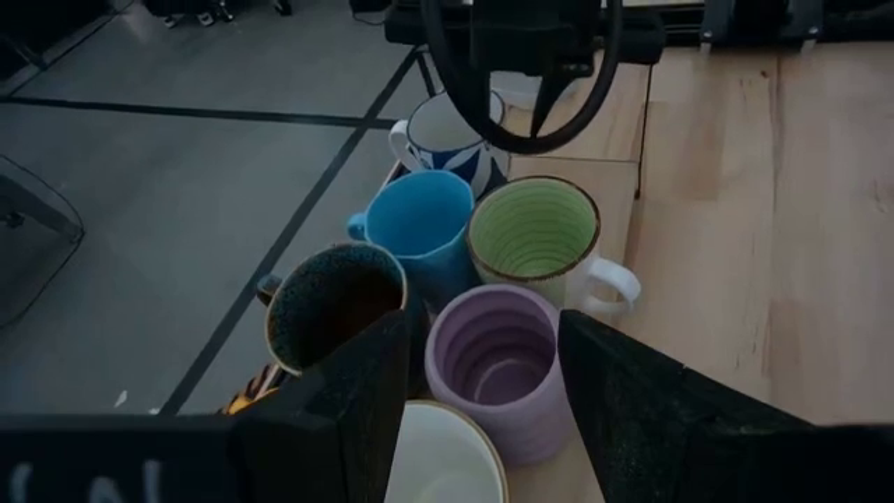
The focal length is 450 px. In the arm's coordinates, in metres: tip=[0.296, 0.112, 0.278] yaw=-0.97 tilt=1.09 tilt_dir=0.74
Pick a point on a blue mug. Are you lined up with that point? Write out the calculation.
Blue mug: pixel (414, 221)
Where the gripper would land if it went straight down: below the image
Error right in the image ≈ -0.083 m
Error up in the image ≈ 0.215 m
Image right, in the arm's axes = (cos(yaw), sin(yaw)) = (cos(-0.97), sin(-0.97)) = (0.565, -0.825)
Image up, in the arm's axes = (-sin(yaw), cos(yaw)) = (0.825, 0.565)
Move = error right * image right + error up * image up = -0.083 * (0.565, -0.825) + 0.215 * (0.825, 0.565) = (0.130, 0.190) m
Target = tip + move = (0.296, 0.112) + (0.130, 0.190) = (0.426, 0.302) m
Distance to move = sqrt(0.130^2 + 0.190^2) = 0.230 m
Lined up (within 0.02 m)? 0.230 >= 0.02, so no
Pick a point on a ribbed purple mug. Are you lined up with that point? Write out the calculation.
Ribbed purple mug: pixel (492, 358)
Where the gripper would land if it went straight down: below the image
Error right in the image ≈ -0.030 m
Error up in the image ≈ 0.097 m
Image right, in the arm's axes = (cos(yaw), sin(yaw)) = (cos(-0.97), sin(-0.97)) = (0.565, -0.825)
Image up, in the arm's axes = (-sin(yaw), cos(yaw)) = (0.825, 0.565)
Move = error right * image right + error up * image up = -0.030 * (0.565, -0.825) + 0.097 * (0.825, 0.565) = (0.063, 0.080) m
Target = tip + move = (0.296, 0.112) + (0.063, 0.080) = (0.359, 0.192) m
Distance to move = sqrt(0.063^2 + 0.080^2) = 0.102 m
Lined up (within 0.02 m)? 0.102 >= 0.02, so no
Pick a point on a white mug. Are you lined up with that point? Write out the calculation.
White mug: pixel (436, 144)
Where the gripper would land if it went straight down: below the image
Error right in the image ≈ -0.052 m
Error up in the image ≈ 0.254 m
Image right, in the arm's axes = (cos(yaw), sin(yaw)) = (cos(-0.97), sin(-0.97)) = (0.565, -0.825)
Image up, in the arm's axes = (-sin(yaw), cos(yaw)) = (0.825, 0.565)
Move = error right * image right + error up * image up = -0.052 * (0.565, -0.825) + 0.254 * (0.825, 0.565) = (0.180, 0.186) m
Target = tip + move = (0.296, 0.112) + (0.180, 0.186) = (0.476, 0.298) m
Distance to move = sqrt(0.180^2 + 0.186^2) = 0.259 m
Lined up (within 0.02 m)? 0.259 >= 0.02, so no
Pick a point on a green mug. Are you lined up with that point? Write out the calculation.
Green mug: pixel (532, 232)
Where the gripper would land if it went straight down: below the image
Error right in the image ≈ 0.012 m
Error up in the image ≈ 0.173 m
Image right, in the arm's axes = (cos(yaw), sin(yaw)) = (cos(-0.97), sin(-0.97)) = (0.565, -0.825)
Image up, in the arm's axes = (-sin(yaw), cos(yaw)) = (0.825, 0.565)
Move = error right * image right + error up * image up = 0.012 * (0.565, -0.825) + 0.173 * (0.825, 0.565) = (0.150, 0.088) m
Target = tip + move = (0.296, 0.112) + (0.150, 0.088) = (0.446, 0.200) m
Distance to move = sqrt(0.150^2 + 0.088^2) = 0.174 m
Lined up (within 0.02 m)? 0.174 >= 0.02, so no
